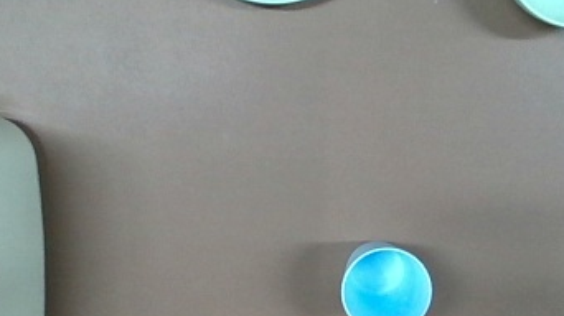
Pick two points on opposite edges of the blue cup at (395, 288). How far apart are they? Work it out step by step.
True span ≈ 8.4 cm
Edge pixels: (342, 288), (431, 288)
Span in the image = 431 − 342 = 89 px
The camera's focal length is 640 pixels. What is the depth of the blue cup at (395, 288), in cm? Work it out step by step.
Depth = focal length × true span ÷ span in the image = 640 × 8.4 ÷ 89 = 60.4 cm
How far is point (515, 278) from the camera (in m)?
0.624
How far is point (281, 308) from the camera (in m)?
0.636
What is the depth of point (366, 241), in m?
0.624
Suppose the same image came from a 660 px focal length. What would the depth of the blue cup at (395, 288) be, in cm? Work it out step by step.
Depth = focal length × true span ÷ span in the image = 660 × 8.4 ÷ 89 = 62.3 cm
